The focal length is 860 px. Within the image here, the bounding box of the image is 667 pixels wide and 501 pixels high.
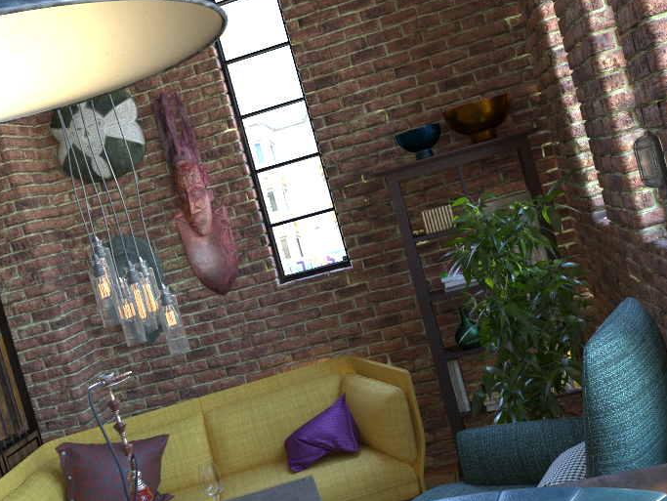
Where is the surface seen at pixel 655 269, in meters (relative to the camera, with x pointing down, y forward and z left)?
(0.06, 2.74, -0.99)

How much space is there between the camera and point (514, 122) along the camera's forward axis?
4.45m

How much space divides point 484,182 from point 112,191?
202 cm

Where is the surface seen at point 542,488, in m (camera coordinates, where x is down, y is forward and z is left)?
(0.57, 2.10, -0.50)

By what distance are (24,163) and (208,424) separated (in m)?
1.71

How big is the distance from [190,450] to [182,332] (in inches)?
54.4

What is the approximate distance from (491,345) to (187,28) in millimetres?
2696

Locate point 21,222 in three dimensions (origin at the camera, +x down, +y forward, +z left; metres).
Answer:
(-0.15, 4.44, 1.65)

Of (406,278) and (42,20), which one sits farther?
(406,278)

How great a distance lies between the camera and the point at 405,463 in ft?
13.0

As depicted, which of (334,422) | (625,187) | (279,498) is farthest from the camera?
(334,422)

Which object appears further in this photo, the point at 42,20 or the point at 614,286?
the point at 614,286

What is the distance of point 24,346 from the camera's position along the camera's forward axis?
4.51 metres

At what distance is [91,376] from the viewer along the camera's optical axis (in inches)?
184

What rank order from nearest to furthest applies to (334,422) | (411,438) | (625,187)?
(625,187)
(411,438)
(334,422)

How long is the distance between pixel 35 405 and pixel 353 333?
1.75 meters

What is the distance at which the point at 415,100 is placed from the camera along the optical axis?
14.7ft

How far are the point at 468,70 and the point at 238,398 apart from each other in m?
2.09

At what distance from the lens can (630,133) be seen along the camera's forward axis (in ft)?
9.30

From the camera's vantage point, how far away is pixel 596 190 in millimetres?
3766

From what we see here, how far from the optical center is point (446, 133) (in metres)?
4.49

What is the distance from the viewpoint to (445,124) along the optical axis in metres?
4.48

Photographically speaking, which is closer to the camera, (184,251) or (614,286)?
(614,286)
